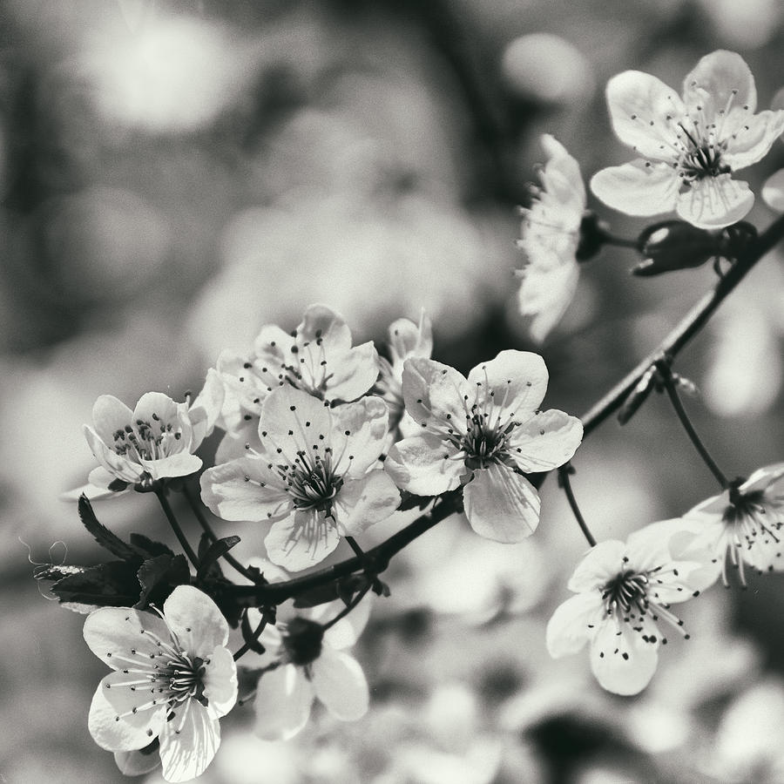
Let me know the depth of the flower with five petals at (307, 476). Report lengths in centimetres. -> 17.5 cm
depth of point (611, 635)
Report lengths in centimetres. -> 18.9 cm
Please report the distance between the lens and the flower stem at (687, 422). Report lengths in centimetres. -> 19.1 cm
How far would I have to move to get from the serrated leaf at (99, 585) to the flower with five petals at (307, 476) in a straight line, in centimetres? -> 2.7 cm
